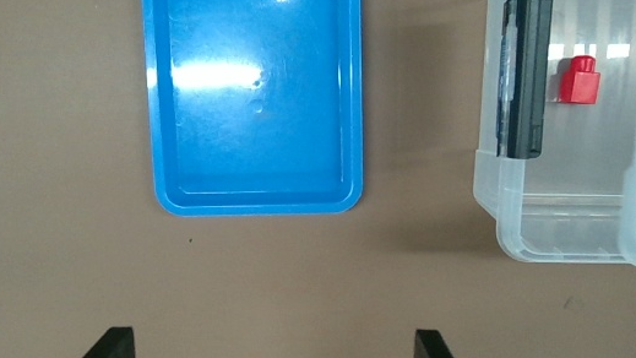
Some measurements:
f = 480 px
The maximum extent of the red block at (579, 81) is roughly 5.7 cm.
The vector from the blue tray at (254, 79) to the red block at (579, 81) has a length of 39.7 cm.
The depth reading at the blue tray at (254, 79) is 61.1 cm.
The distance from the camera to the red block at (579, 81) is 56.6 cm.
